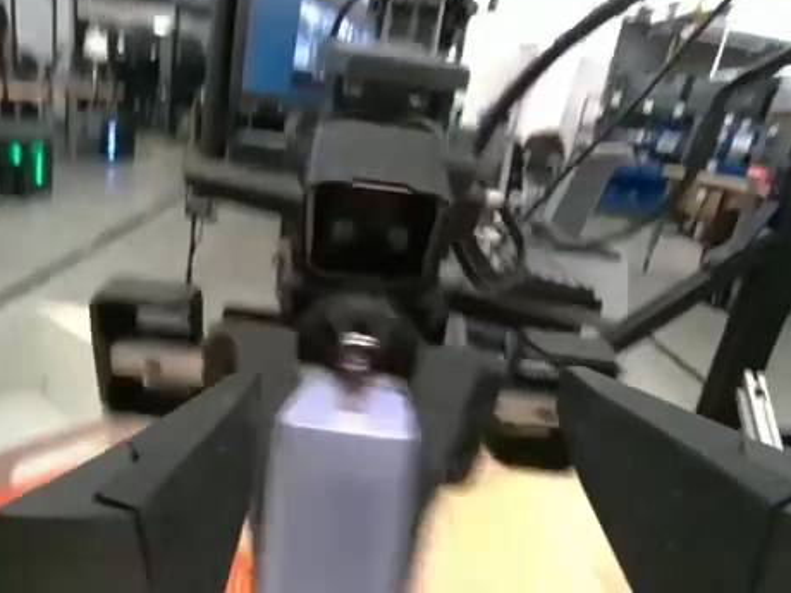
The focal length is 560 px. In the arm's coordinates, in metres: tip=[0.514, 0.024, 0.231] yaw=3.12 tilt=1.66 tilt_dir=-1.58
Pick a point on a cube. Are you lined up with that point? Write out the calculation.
Cube: pixel (344, 464)
Going straight down, the gripper lands at: (398, 445)
Error right in the image ~ -0.011 m
Error up in the image ~ -0.003 m
Image right, in the arm's axes = (cos(yaw), sin(yaw)) = (cos(3.12), sin(3.12)) = (-1.000, 0.022)
Image up, in the arm's axes = (-sin(yaw), cos(yaw)) = (-0.022, -1.000)
Move = error right * image right + error up * image up = -0.011 * (-1.000, 0.022) + (-0.003) * (-0.022, -1.000) = (0.011, 0.003) m
New position = tip + move = (0.514, 0.024) + (0.011, 0.003) = (0.525, 0.027) m
Distance to move = sqrt(0.011**2 + 0.003**2) = 0.011 m
Lined up (within 0.02 m)? 0.011 < 0.02, so yes
